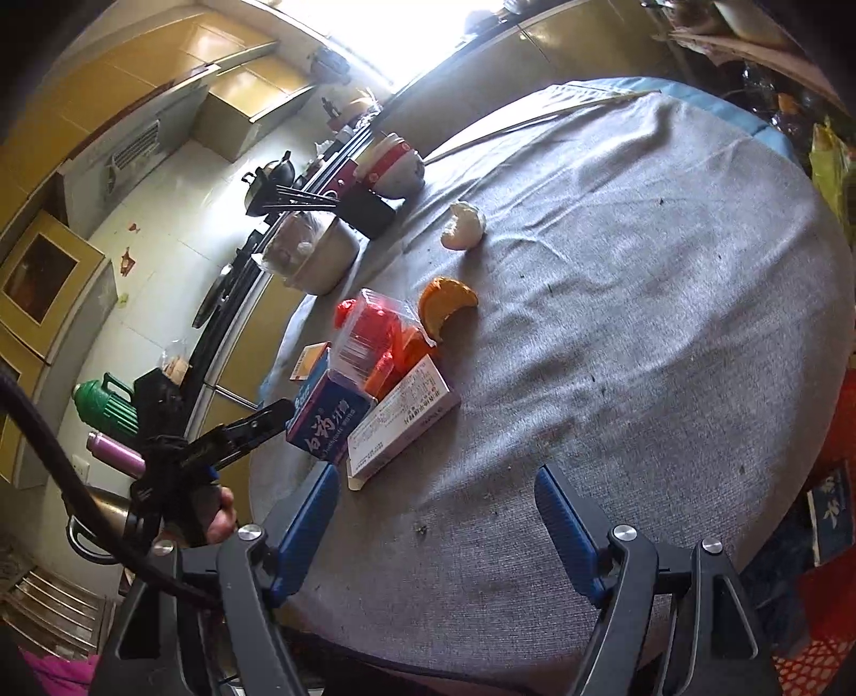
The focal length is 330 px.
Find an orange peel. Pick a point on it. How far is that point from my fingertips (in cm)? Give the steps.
Where the fingertips would meet: at (435, 468), depth: about 12.9 cm
Orange peel: at (447, 311), depth: about 25.6 cm
Ahead = object depth - fingertip depth = 25.6 - 12.9 = 12.7 cm
Right of the fingertips: about 1.0 cm
Down from the fingertips: about -8.8 cm
Distance = sqrt(ahead^2 + right^2 + down^2) = sqrt(12.7^2 + 1.0^2 + (-8.8)^2) = 15.5 cm
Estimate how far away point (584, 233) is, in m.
0.209
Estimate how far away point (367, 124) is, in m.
1.275
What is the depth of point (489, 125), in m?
0.480
